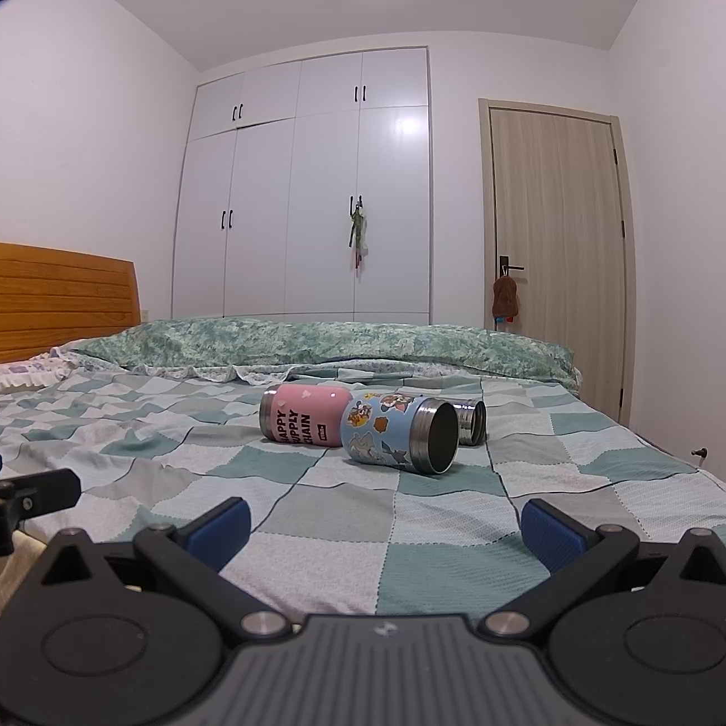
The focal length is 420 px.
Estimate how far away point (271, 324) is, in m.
1.38
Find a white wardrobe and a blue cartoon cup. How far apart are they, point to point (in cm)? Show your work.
White wardrobe: pixel (289, 142), depth ≈ 220.7 cm
Blue cartoon cup: pixel (391, 429), depth ≈ 41.5 cm
Offset in the image plane ≈ 179.9 cm
Depth offset = 220.7 - 41.5 = 179.2 cm
Straight-line distance = √(offset in the image plane² + depth offset²) = √(179.9² + 179.2²) = 253.9 cm
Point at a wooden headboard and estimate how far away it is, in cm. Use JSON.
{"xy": [40, 306], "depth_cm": 130.9}
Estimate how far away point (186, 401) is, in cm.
77.5
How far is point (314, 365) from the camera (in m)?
1.14
